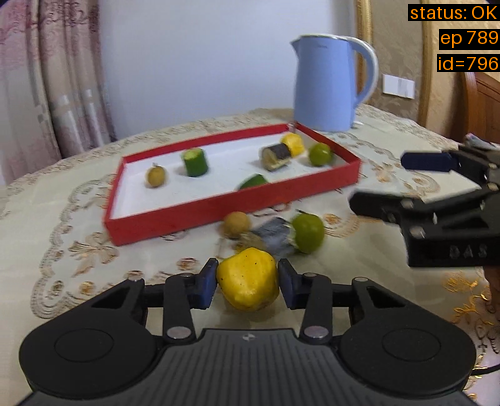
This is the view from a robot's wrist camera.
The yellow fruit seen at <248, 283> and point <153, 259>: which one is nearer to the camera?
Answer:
the yellow fruit seen at <248, 283>
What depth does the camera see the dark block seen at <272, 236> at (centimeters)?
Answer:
18.6 cm
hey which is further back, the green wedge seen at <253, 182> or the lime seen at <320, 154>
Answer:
the lime
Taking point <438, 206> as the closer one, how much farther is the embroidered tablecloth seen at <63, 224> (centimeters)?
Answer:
16.4 cm
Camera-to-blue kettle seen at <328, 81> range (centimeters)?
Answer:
44.5 cm
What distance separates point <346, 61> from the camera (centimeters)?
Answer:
42.0 cm
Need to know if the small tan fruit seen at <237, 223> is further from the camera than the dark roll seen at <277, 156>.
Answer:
no
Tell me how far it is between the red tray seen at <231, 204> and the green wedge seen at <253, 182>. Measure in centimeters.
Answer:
3.6 cm
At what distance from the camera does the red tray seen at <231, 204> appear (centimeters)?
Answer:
24.1 cm
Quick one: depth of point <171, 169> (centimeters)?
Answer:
35.7 cm
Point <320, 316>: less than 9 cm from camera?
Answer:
yes
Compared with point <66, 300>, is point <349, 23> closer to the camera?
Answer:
no
